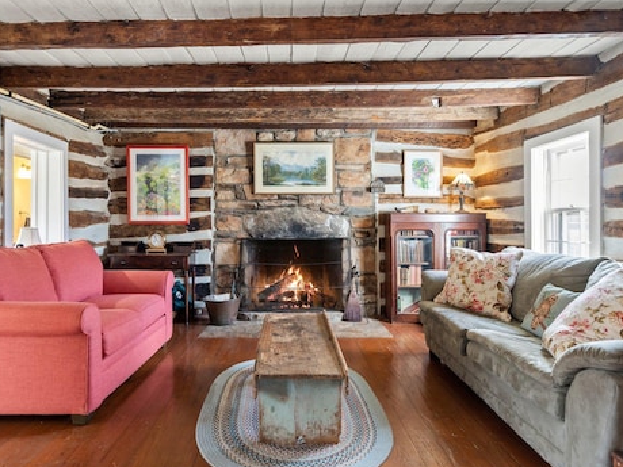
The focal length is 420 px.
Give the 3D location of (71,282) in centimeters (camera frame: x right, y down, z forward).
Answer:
(-192, 39, 335)

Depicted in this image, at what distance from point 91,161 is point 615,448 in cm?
508

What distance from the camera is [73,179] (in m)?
4.38

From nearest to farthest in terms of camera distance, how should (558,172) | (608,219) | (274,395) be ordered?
(274,395)
(608,219)
(558,172)

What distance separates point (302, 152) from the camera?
5.00 m

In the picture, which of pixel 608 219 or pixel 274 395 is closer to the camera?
pixel 274 395

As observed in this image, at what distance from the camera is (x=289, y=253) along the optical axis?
5127 millimetres

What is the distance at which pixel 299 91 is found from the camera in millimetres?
3898

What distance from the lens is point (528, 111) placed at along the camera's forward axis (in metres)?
4.06

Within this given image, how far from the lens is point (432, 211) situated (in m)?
5.01

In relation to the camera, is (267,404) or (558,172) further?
(558,172)

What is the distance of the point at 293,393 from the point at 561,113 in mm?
3272

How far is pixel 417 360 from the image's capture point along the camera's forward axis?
353 centimetres

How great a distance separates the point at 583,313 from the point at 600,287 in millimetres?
212

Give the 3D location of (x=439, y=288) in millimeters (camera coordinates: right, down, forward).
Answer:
(1118, 485, 3664)

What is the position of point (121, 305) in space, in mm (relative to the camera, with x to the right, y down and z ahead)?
(-1502, 566, 3319)

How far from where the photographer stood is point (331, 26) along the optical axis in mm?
2429

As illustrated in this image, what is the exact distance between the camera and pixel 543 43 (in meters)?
2.96

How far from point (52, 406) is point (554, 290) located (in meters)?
3.18

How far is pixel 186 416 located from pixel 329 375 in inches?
41.6

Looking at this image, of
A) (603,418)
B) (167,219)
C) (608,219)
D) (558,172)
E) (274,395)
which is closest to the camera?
(603,418)

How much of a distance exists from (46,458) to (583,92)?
435cm
